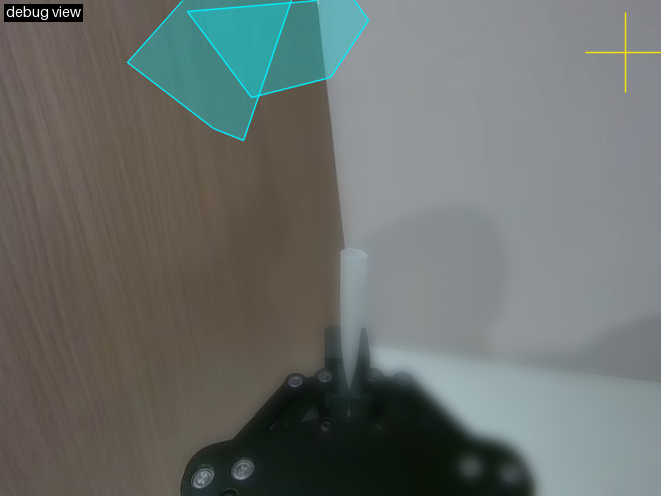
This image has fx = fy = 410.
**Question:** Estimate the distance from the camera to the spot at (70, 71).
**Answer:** 28.9 centimeters

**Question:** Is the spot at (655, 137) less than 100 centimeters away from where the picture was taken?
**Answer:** Yes

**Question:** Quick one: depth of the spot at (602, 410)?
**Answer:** 55.3 centimeters

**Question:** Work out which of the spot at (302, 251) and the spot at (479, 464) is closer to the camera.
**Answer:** The spot at (479, 464)

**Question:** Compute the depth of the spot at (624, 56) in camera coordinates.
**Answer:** 48.7 centimeters

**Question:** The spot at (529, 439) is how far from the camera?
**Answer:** 51.5 centimeters

